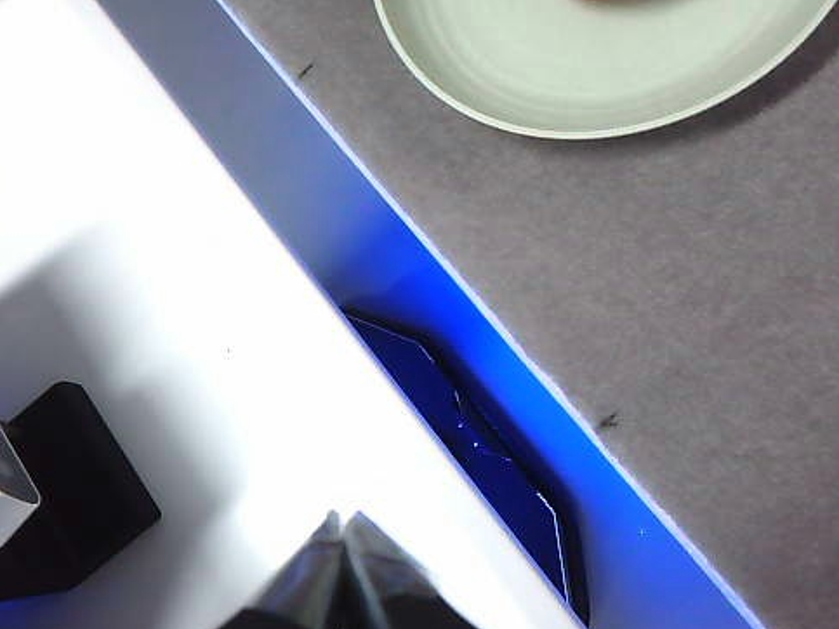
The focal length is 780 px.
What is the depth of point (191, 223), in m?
0.39
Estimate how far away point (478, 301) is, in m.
0.34
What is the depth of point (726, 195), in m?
0.32
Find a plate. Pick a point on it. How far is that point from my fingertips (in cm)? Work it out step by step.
Where the fingertips would meet: at (344, 536), depth ≈ 13.4 cm
Plate: at (541, 66), depth ≈ 34.3 cm
Forward = object depth - fingertip depth = 34.3 - 13.4 = 20.9 cm
Right of the fingertips ≈ 8.5 cm
Down from the fingertips ≈ -16.5 cm
Total distance = √(forward² + right² + down²) = √(20.9² + 8.5² + (-16.5)²) = 28.0 cm
